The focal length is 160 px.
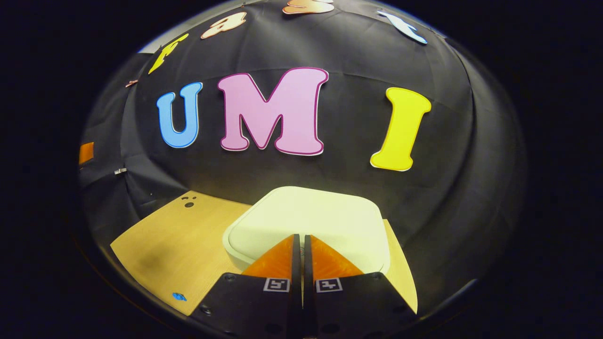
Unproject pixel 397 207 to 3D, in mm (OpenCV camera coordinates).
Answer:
(397, 158, 523)

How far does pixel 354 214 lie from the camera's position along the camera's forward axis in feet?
0.741

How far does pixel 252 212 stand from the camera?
21.5 cm

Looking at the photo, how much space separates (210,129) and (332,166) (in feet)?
1.501

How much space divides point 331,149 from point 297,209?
27.2 centimetres

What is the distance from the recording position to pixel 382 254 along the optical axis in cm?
13.5

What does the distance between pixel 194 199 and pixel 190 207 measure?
0.082m

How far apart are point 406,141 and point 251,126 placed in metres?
0.492

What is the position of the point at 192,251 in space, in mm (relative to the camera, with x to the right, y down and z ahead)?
(-369, 297, 343)

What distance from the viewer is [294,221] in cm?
20.4

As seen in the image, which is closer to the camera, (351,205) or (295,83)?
(351,205)

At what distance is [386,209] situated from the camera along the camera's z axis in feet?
1.765

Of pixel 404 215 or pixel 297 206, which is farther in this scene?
pixel 404 215

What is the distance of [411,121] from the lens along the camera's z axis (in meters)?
0.338

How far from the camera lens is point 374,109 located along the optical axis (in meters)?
0.352

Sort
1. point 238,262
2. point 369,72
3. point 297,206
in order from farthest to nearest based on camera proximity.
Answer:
point 369,72 → point 297,206 → point 238,262

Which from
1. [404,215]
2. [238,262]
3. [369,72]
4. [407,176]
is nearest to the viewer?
[238,262]

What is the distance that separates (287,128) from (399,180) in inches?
16.87

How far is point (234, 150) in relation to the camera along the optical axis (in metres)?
0.496

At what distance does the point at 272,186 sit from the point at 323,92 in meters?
0.407

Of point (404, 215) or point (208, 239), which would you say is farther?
point (404, 215)

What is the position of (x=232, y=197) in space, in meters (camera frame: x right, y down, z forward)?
(-0.323, 0.125, 0.644)

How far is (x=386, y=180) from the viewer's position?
18.30 inches
